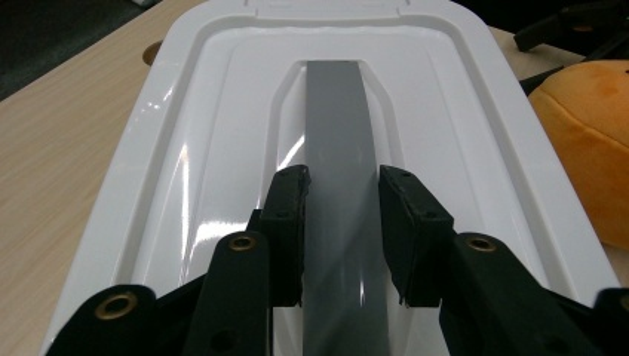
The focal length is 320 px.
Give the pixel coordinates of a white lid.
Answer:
(223, 134)

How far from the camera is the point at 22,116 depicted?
32.0cm

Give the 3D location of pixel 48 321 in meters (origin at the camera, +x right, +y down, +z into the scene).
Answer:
(-0.182, 0.098, 0.219)

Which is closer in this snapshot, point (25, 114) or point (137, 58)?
point (25, 114)

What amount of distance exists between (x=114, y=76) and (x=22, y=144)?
0.359 feet

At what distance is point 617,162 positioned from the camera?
18.0 cm

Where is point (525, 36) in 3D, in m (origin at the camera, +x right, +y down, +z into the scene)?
(0.232, -0.156, 0.350)

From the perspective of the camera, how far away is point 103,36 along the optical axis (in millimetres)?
1453

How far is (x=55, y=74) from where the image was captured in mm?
352

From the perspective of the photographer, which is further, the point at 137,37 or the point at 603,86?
the point at 137,37

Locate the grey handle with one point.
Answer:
(337,111)

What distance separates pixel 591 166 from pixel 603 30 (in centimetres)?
21.0

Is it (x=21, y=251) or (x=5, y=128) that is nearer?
(x=21, y=251)

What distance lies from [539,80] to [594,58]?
0.04m

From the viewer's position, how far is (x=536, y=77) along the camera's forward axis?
296 mm

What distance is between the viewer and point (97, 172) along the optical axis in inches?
11.13

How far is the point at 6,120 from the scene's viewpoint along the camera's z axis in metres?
0.32

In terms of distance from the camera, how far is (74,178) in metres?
0.28

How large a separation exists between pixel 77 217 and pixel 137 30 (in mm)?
255
